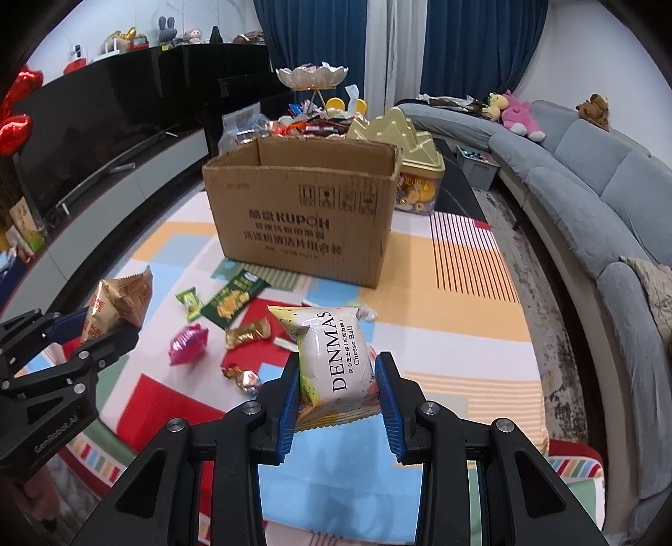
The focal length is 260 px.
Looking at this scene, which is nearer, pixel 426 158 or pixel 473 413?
pixel 473 413

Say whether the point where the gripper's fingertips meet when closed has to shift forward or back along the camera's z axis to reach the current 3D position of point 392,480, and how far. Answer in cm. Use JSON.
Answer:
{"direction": "forward", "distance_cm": 5.2}

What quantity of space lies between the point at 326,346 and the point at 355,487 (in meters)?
0.169

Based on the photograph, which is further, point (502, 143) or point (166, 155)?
point (502, 143)

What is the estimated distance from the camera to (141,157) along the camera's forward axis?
1.065 meters

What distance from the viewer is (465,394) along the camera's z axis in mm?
236

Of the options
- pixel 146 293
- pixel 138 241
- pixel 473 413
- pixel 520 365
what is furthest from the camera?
pixel 138 241

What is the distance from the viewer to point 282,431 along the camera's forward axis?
66 mm

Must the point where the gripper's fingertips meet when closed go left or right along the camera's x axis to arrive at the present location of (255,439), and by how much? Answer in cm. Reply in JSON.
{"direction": "left", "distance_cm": 2.5}

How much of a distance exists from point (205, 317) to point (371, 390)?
0.892 ft

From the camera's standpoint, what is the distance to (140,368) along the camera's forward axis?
0.242 m

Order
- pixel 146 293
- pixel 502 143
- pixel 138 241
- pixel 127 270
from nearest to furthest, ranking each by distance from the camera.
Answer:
pixel 146 293, pixel 127 270, pixel 138 241, pixel 502 143

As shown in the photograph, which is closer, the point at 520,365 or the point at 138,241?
the point at 520,365

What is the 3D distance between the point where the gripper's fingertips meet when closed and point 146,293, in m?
0.135

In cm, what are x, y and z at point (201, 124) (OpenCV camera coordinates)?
(-98.9, -118.3, 138.2)

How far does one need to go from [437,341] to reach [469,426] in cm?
22.7

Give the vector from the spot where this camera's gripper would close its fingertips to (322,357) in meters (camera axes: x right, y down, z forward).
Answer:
(-0.008, -0.010, -0.031)

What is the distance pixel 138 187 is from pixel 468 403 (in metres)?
1.581

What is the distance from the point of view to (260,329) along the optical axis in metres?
0.279

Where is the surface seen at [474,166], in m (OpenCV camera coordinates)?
(0.874, -0.799, 1.380)

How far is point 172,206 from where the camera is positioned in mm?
1362

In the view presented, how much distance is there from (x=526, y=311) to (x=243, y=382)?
3.221 ft

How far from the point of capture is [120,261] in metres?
1.004

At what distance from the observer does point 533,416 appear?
206mm

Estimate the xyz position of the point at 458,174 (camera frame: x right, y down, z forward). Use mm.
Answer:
(344, -332, 641)

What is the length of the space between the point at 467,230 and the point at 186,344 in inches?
18.95

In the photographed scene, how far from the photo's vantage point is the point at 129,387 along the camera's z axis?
22.2cm
